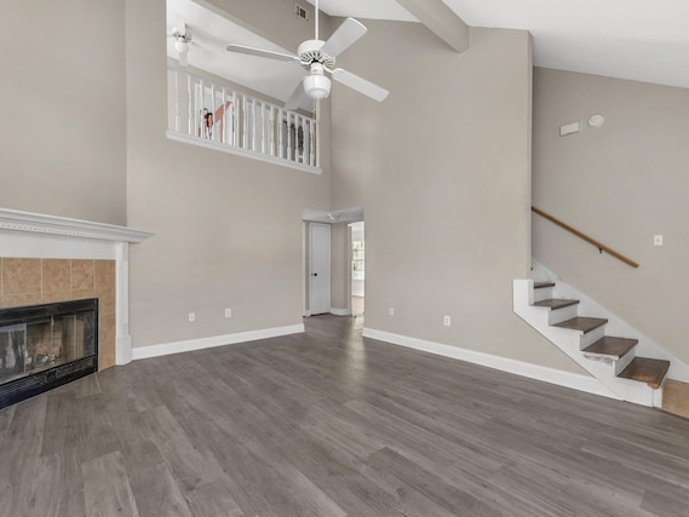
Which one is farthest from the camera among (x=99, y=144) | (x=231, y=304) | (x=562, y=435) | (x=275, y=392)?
(x=231, y=304)

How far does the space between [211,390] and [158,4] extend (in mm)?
4514

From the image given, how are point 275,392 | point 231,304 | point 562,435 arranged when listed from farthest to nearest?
point 231,304 → point 275,392 → point 562,435

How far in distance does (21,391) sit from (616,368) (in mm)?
4940

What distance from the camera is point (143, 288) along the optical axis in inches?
150

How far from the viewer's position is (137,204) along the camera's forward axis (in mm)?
3770

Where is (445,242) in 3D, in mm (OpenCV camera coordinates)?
(1243, -195, 3996)

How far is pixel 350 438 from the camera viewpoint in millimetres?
2094

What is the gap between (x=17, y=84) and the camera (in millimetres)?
2810

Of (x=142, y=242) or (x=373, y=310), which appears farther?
(x=373, y=310)

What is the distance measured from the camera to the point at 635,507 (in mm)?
1519

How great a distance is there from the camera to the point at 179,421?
2.31 metres

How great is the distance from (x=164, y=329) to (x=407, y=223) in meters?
3.38

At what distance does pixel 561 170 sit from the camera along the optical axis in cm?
384

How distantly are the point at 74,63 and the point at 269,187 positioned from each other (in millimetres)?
2455

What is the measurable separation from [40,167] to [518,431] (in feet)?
14.9

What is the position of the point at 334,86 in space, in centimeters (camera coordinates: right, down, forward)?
(-17, -294, 553)

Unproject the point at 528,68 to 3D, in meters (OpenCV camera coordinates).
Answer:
(1.86, -1.92, 3.26)

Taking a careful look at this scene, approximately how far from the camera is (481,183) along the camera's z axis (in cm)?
363

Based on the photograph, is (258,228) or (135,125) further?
(258,228)

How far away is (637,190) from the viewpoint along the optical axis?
3332 millimetres

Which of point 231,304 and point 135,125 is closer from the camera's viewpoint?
point 135,125

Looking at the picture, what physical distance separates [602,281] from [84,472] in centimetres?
472
